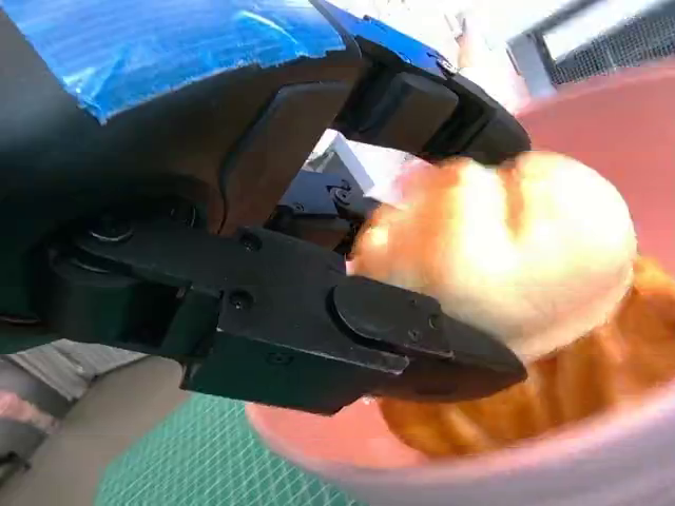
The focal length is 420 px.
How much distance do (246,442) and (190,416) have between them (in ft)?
0.36

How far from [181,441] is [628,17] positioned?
905 millimetres

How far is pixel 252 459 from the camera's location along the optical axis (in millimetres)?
273

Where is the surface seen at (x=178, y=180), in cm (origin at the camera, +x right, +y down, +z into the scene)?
(-2.4, -1.2, 6.3)

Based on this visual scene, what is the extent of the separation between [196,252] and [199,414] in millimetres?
347

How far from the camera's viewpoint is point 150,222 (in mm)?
64

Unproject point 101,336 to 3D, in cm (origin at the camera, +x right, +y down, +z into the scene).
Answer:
(-3.6, 1.3, 6.4)

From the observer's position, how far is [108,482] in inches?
14.34

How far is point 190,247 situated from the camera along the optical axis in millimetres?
65

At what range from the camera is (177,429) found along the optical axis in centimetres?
36.8

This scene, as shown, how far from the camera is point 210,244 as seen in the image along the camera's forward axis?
6.8cm

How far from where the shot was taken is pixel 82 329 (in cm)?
6.2

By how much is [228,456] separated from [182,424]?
10.2cm

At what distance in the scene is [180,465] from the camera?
0.32m
